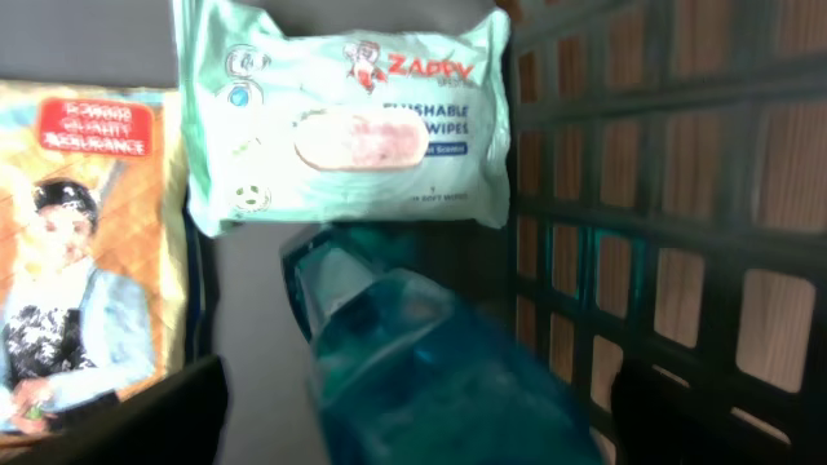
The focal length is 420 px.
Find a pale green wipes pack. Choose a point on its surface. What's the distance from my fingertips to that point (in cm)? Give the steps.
Where the fingertips would meet: pixel (411, 381), depth: about 9.5 cm
Pale green wipes pack: pixel (345, 127), depth: about 13.8 cm
Ahead = object depth - fingertip depth = 13.8 - 9.5 = 4.3 cm
Right of the fingertips: about -2.2 cm
Down from the fingertips: about -6.9 cm
Total distance = sqrt(ahead^2 + right^2 + down^2) = sqrt(4.3^2 + (-2.2)^2 + (-6.9)^2) = 8.4 cm
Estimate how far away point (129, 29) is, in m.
0.141
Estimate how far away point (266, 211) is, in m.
0.146
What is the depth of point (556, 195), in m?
0.154
